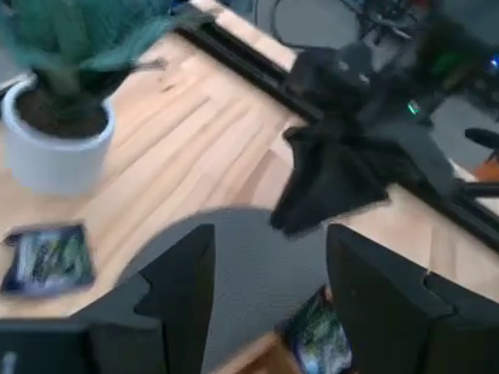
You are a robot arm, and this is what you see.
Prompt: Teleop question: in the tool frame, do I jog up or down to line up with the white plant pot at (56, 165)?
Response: down

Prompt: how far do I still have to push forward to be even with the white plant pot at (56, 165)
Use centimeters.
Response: 22.7

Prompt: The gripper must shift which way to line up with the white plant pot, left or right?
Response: left

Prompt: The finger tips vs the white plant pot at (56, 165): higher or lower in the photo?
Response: lower

